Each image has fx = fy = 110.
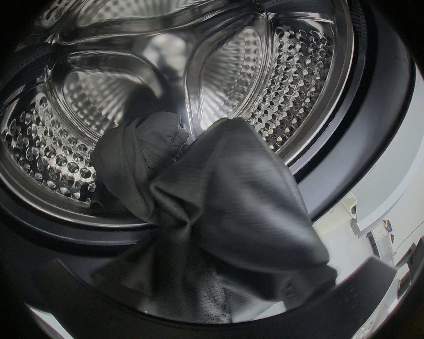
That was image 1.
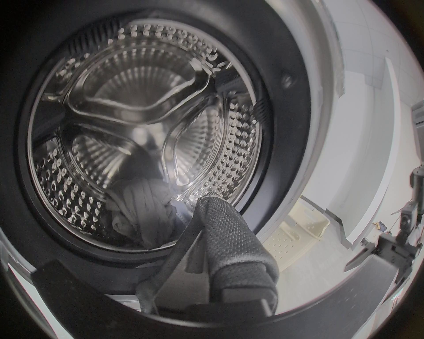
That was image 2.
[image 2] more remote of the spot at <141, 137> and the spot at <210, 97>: The spot at <210, 97>
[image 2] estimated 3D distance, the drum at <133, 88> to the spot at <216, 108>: 24.8 cm
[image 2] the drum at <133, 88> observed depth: 20.5 cm
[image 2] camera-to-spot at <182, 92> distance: 27.0 cm
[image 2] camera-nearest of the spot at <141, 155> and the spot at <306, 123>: The spot at <306, 123>
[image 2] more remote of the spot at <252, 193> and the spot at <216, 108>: The spot at <216, 108>
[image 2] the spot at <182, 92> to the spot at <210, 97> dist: 9.1 cm
